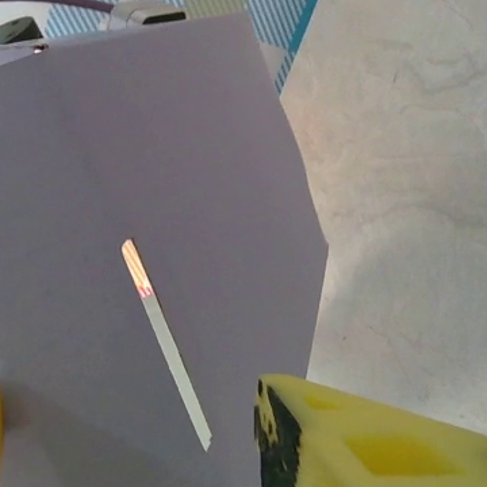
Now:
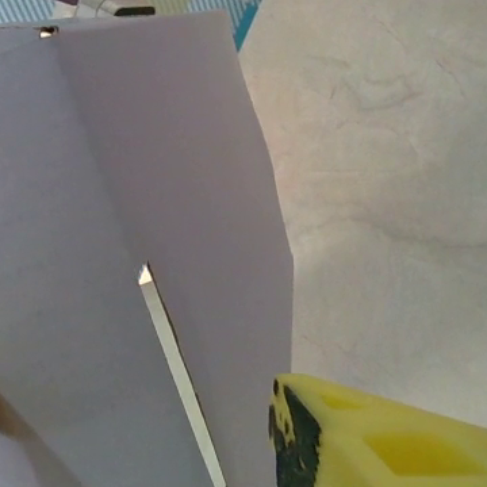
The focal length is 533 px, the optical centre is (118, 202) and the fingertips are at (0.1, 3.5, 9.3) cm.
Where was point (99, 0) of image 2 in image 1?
[128, 11]
